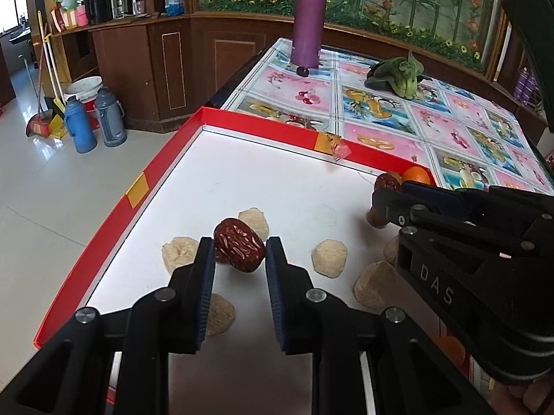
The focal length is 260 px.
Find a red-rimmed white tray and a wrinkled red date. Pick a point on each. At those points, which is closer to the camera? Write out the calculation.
Red-rimmed white tray: pixel (151, 176), depth ~ 20.6 cm
Wrinkled red date: pixel (239, 245), depth ~ 11.9 cm
Comparison: 11.9 < 20.6
Closer: wrinkled red date
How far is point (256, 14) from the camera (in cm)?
115.6
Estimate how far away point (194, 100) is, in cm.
158.8
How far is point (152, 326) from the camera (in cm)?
6.2
